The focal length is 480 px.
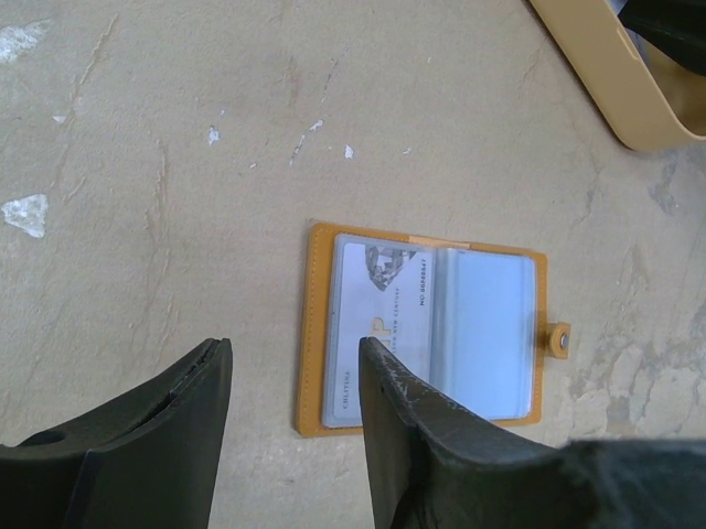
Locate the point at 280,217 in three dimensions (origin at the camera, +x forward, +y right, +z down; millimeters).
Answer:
(231, -36, -23)

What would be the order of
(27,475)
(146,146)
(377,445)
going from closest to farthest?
(27,475) < (377,445) < (146,146)

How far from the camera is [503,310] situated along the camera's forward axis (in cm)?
27.9

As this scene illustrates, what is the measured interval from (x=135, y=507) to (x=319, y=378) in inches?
6.48

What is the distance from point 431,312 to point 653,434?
22.4cm

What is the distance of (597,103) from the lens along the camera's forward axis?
1.105ft

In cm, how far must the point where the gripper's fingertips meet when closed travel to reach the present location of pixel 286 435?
9.7

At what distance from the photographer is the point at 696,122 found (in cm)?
35.8

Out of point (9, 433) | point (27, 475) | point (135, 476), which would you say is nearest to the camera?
point (27, 475)

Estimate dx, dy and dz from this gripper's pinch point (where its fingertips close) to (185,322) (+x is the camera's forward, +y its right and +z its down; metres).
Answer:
(0.059, -0.056, -0.001)

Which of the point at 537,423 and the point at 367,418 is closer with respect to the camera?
the point at 367,418

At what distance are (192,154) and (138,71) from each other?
0.140ft

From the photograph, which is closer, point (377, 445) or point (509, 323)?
point (377, 445)

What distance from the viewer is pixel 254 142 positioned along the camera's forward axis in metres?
0.23

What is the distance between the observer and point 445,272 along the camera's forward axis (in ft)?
0.86

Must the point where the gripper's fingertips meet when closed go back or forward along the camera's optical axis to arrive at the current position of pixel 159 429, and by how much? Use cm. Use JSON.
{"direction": "back", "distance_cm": 7.0}

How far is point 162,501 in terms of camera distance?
0.08 meters

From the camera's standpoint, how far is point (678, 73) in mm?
375

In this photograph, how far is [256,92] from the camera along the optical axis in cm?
22.8

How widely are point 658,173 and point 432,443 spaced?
0.39m

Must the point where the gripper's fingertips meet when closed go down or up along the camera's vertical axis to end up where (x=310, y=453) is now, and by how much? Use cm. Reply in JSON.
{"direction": "down", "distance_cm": 6.6}

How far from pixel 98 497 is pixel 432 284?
0.710 ft

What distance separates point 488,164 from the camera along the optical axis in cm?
29.6

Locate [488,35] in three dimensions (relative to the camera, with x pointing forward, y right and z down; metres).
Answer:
(0.303, 0.084, -0.143)

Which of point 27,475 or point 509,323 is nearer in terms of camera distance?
point 27,475

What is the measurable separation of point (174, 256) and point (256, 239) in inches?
1.52

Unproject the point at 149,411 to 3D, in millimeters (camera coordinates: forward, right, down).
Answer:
(83, -37, 27)
